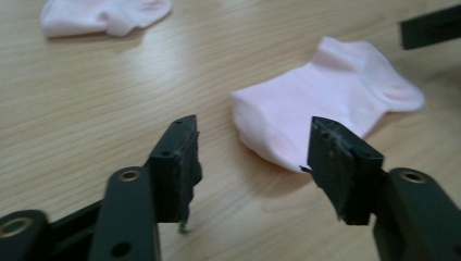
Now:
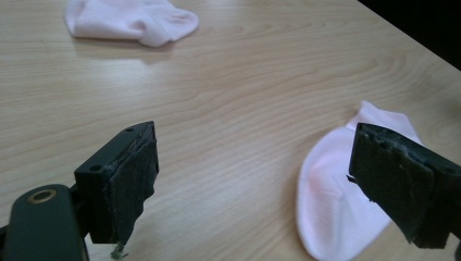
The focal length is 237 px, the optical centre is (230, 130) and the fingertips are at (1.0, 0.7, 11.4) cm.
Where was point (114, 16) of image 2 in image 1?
[81, 12]
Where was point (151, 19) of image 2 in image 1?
[116, 8]
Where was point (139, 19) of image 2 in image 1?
[103, 10]
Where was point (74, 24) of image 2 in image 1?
[43, 26]
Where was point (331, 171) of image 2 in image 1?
[289, 130]
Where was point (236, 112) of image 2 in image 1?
[200, 88]
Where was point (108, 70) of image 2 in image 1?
[75, 63]
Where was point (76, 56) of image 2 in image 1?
[47, 54]
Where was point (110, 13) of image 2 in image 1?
[76, 10]
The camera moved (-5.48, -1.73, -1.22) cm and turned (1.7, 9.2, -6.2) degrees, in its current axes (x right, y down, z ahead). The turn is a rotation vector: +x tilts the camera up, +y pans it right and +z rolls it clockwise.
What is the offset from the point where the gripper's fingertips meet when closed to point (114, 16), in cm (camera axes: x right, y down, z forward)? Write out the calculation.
In image 1: (81, 12)
Lens distortion: small
With the camera's turn undone = (81, 12) rotated by (-1.7, -9.2, 6.2) degrees = (40, -12)
Disparity in x = 40 - 114 = -74 px
Pixels from centre = 40 - 230 = -190 px
Depth = (focal length * move right - pixels from centre * move ahead) / disparity = (237 * (-5.48) - (-190) * (-1.22)) / (-74) = (-1298.76 - 231.8) / (-74) = -1530.56 / (-74) = 20.7 cm
Right of the camera ≈ -10.2 cm
Down from the camera ≈ -10.1 cm
Offset = (right, down, depth) - fingertips = (-10.2, -10.1, 20.7) - (1.0, 0.7, 11.4) = (-11.2, -10.8, 9.3) cm
Between the fingers? no
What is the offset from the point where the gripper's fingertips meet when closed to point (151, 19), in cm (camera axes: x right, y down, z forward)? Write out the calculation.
In image 1: (116, 8)
Lens distortion: small
With the camera's turn undone = (116, 8) rotated by (-1.7, -9.2, 6.2) degrees = (82, -8)
Disparity in x = 82 - 151 = -69 px
Pixels from centre = 82 - 230 = -148 px
Depth = (focal length * move right - pixels from centre * move ahead) / disparity = (237 * (-5.48) - (-148) * (-1.22)) / (-69) = (-1298.76 - 180.56) / (-69) = -1479.32 / (-69) = 21.4 cm
Right of the camera ≈ -7.2 cm
Down from the camera ≈ -10.2 cm
Offset = (right, down, depth) - fingertips = (-7.2, -10.2, 21.4) - (1.0, 0.7, 11.4) = (-8.2, -10.9, 10.0) cm
Between the fingers? no
